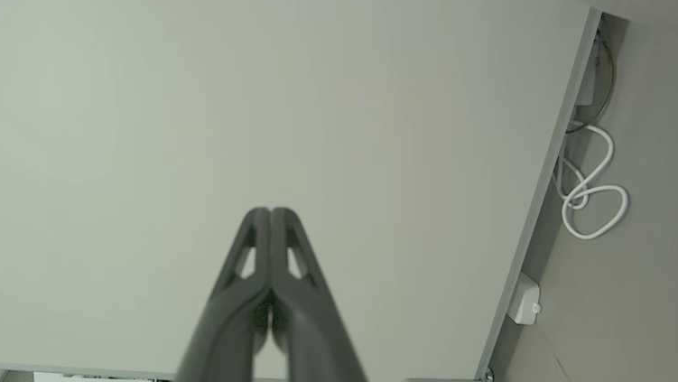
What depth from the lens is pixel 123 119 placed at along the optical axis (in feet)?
2.302

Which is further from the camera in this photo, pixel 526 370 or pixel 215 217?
pixel 526 370

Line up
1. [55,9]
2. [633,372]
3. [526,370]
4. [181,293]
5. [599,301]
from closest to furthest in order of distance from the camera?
[55,9] < [633,372] < [599,301] < [181,293] < [526,370]

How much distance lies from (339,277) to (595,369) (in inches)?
18.03

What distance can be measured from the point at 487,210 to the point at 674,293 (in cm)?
29.7

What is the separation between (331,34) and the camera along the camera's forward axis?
0.678m

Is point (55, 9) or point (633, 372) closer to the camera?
point (55, 9)

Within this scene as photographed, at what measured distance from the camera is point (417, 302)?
943mm

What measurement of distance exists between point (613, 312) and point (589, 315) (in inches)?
2.22

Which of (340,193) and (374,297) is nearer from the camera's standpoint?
(340,193)

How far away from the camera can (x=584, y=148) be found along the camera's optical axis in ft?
2.743

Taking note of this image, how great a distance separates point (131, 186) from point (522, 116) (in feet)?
2.240

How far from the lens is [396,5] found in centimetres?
67.0

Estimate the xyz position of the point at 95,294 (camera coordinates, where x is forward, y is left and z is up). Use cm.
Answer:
(86.5, 51.3, -22.0)

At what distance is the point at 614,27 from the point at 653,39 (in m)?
0.087

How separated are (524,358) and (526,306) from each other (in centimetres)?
12.5

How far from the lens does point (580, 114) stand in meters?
0.838

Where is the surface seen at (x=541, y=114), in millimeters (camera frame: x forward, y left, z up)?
(775, -328, 126)

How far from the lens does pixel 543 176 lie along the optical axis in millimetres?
831

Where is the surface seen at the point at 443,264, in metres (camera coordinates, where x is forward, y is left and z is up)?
(0.902, -0.201, -0.144)

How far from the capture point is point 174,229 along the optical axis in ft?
2.652

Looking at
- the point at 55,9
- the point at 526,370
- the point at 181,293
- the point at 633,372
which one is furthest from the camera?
the point at 526,370

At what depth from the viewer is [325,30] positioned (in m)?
0.675
